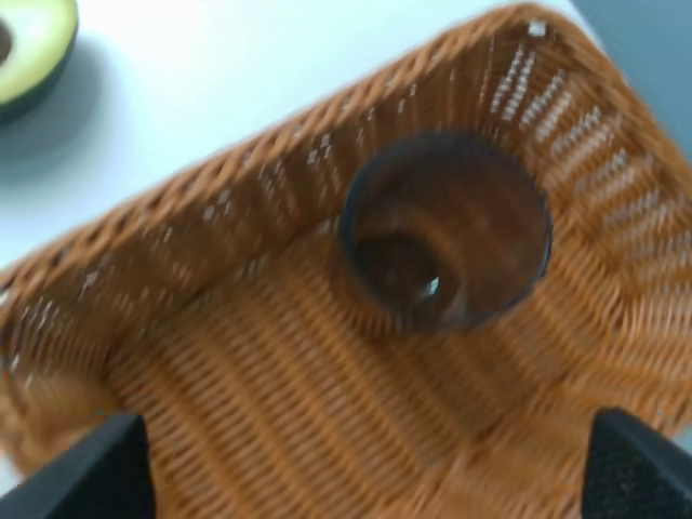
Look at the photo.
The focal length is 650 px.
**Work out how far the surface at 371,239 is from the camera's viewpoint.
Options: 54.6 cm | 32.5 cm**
32.5 cm

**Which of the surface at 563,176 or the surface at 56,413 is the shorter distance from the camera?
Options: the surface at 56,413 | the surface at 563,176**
the surface at 56,413

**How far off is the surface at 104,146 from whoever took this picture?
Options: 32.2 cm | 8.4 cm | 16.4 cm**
32.2 cm

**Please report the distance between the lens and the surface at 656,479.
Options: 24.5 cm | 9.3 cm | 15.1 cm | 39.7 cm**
9.3 cm

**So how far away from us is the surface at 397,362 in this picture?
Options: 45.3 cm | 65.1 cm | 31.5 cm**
31.5 cm

